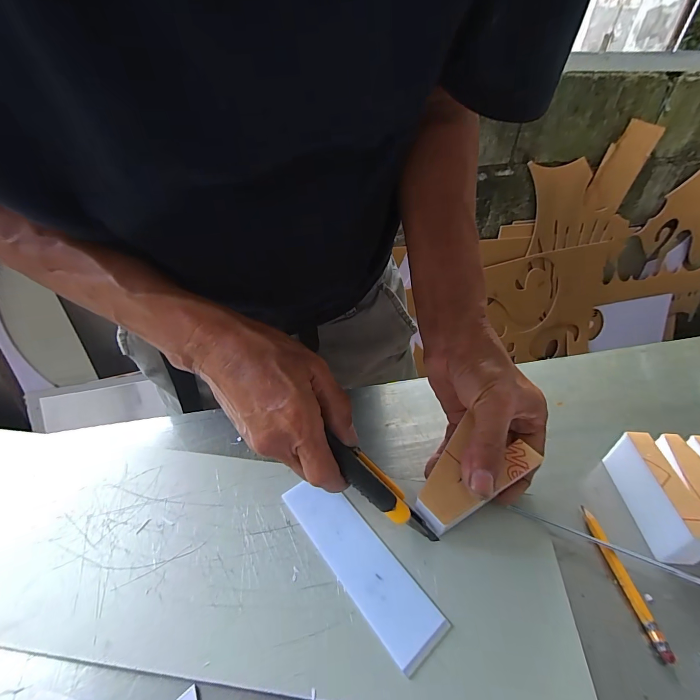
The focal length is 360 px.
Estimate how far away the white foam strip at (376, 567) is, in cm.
25.1
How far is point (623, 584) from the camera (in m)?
0.24
